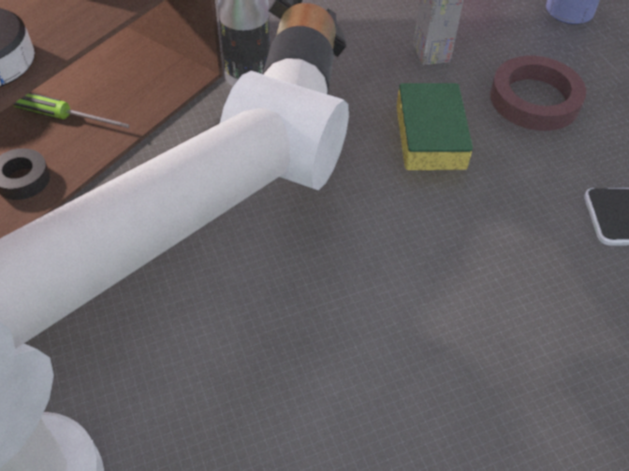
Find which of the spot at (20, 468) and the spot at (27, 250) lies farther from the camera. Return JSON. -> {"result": "spot at (20, 468)"}
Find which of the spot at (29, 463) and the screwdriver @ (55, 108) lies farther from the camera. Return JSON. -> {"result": "screwdriver @ (55, 108)"}
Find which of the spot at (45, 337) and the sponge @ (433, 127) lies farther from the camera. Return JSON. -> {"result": "sponge @ (433, 127)"}
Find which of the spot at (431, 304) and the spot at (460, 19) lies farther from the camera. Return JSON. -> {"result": "spot at (460, 19)"}
